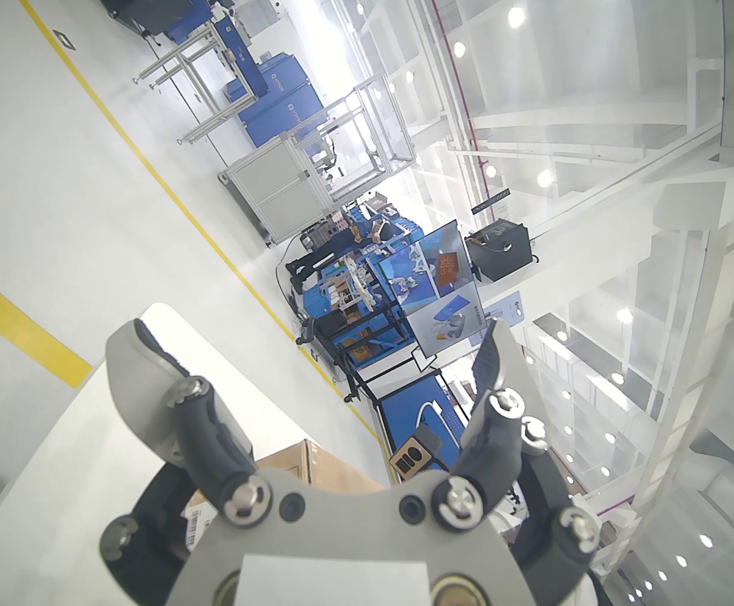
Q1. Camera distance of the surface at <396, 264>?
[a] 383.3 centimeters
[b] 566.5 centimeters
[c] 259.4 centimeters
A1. [c]

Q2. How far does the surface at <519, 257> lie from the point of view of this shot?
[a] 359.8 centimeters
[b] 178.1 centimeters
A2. [a]

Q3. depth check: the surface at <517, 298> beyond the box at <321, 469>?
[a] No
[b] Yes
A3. [b]

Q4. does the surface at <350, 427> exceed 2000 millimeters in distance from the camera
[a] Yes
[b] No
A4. [a]

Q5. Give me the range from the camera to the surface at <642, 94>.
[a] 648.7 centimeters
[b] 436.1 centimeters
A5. [b]

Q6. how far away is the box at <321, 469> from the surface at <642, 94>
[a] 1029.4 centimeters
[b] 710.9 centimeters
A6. [b]

